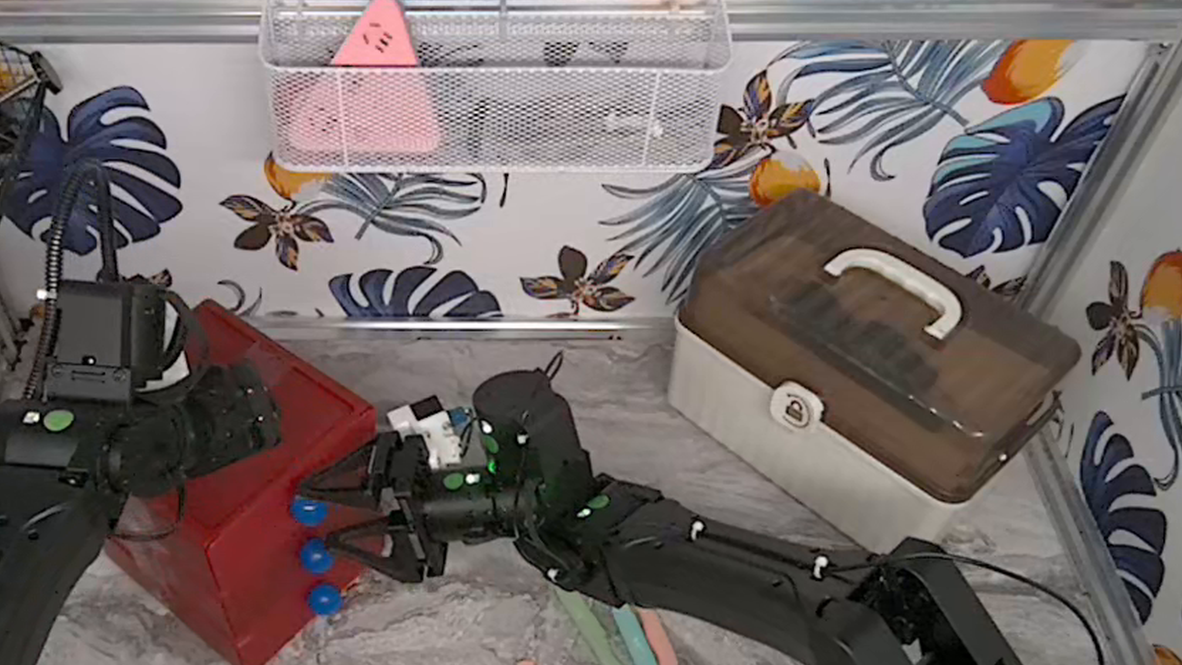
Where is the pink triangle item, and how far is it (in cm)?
(372, 111), 89.4 cm
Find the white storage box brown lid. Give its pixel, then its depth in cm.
(816, 326), 94.6 cm
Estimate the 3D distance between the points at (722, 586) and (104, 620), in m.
0.625
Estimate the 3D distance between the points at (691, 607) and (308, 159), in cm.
52.5
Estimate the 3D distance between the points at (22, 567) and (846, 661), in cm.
40.7
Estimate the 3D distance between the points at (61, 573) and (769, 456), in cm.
75.3
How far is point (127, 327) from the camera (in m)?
0.630
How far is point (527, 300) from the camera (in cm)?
126.0
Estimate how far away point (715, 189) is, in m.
1.134
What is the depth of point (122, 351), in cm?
62.7
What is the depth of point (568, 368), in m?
1.212
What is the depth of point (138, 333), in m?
0.642
